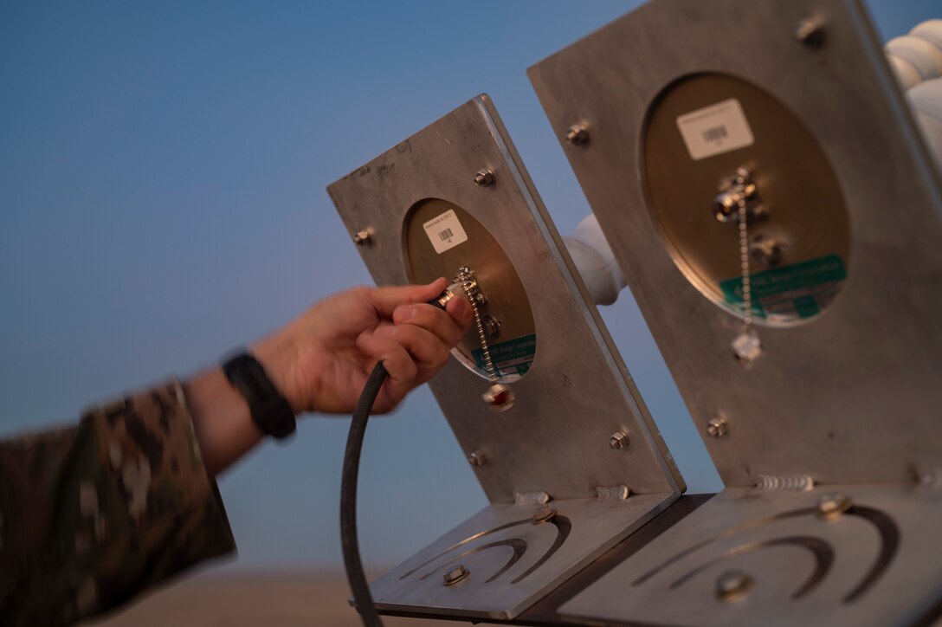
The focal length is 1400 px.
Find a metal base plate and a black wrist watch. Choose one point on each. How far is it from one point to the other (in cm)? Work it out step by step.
Metal base plate: pixel (512, 556), depth ≈ 84.7 cm
Black wrist watch: pixel (261, 396), depth ≈ 89.3 cm
Offset across the image ≈ 18.5 cm
Depth offset = 89.3 - 84.7 = 4.6 cm
Distance = √(offset across the image² + depth offset²) = √(18.5² + 4.6²) = 19.1 cm
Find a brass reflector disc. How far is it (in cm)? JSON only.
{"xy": [783, 184], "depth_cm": 70.7}
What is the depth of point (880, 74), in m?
0.649
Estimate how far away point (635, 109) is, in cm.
74.6
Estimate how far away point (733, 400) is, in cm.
78.5
